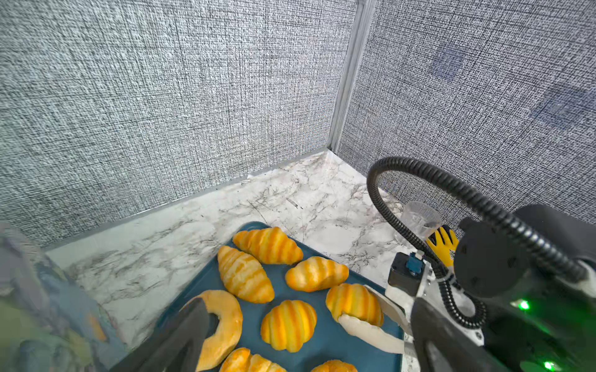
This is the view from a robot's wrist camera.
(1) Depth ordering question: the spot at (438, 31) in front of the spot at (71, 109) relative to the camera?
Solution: no
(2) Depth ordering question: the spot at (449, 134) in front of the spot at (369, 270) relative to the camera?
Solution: no
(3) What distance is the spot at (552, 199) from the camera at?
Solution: about 442 millimetres
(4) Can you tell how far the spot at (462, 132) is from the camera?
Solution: about 523 millimetres
